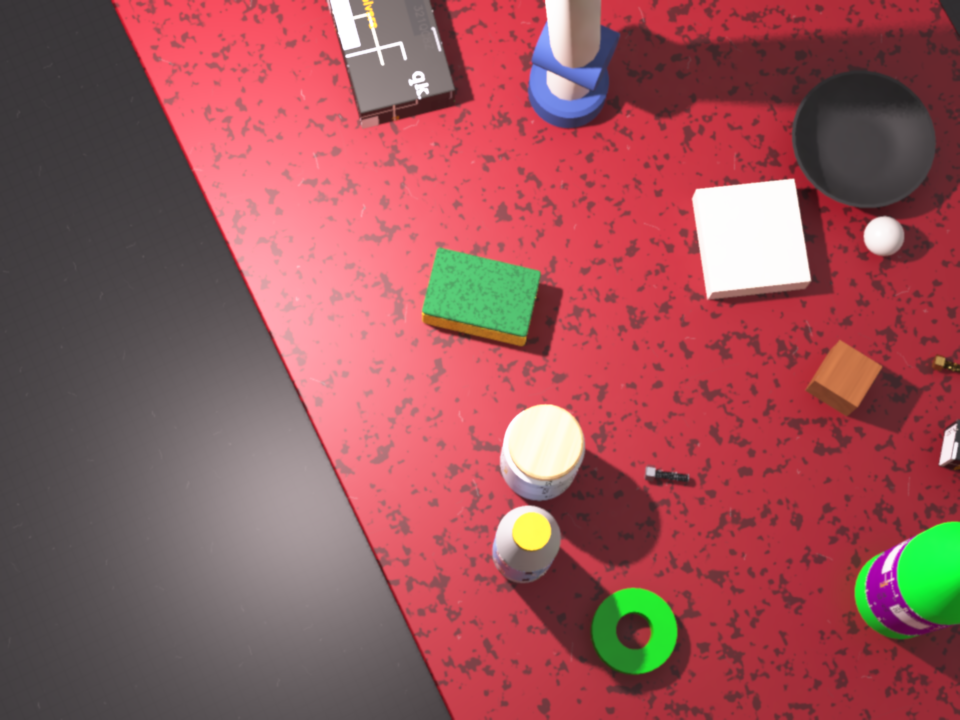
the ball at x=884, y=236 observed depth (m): 1.66
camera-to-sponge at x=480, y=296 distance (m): 1.64
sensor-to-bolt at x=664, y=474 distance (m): 1.64
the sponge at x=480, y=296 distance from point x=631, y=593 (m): 0.29
